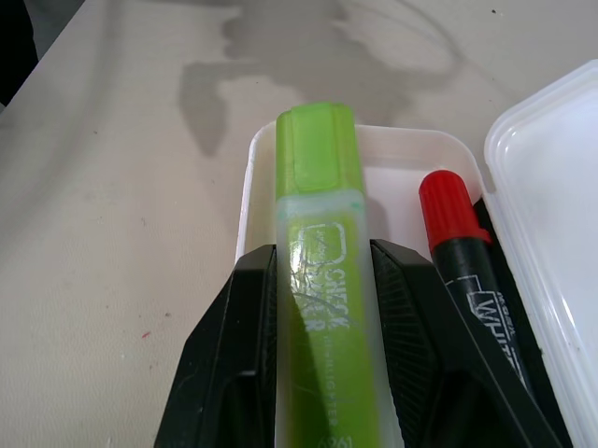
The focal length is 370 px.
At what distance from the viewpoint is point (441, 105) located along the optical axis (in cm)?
19.2

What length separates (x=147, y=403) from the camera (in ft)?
0.358

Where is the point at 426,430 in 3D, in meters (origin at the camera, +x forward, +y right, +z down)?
(0.064, 0.024, 0.037)

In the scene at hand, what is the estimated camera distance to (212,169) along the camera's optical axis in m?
0.158

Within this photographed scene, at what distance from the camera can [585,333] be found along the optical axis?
4.20 inches

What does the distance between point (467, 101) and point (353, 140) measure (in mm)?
119

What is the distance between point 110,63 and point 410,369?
0.211m

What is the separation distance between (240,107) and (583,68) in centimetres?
13.8

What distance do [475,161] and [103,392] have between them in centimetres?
16.2

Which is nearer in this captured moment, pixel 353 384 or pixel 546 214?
pixel 353 384

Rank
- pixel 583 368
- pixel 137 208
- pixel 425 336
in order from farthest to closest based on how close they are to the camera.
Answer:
pixel 137 208 → pixel 583 368 → pixel 425 336

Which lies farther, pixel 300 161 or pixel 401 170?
pixel 401 170

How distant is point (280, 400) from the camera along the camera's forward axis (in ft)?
0.262

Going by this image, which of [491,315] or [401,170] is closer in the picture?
[491,315]

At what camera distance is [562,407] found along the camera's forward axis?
3.99 inches

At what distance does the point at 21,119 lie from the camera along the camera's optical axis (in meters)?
0.170

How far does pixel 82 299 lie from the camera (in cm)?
12.5

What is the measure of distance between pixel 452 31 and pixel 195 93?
0.166 m

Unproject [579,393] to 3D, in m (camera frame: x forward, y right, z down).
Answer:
(0.101, 0.080, 0.047)

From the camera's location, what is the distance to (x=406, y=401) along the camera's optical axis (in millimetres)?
70

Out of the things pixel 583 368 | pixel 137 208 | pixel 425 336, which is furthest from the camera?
pixel 137 208

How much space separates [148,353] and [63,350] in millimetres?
27

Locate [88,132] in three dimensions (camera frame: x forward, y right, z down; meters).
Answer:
(0.166, -0.094, -0.042)
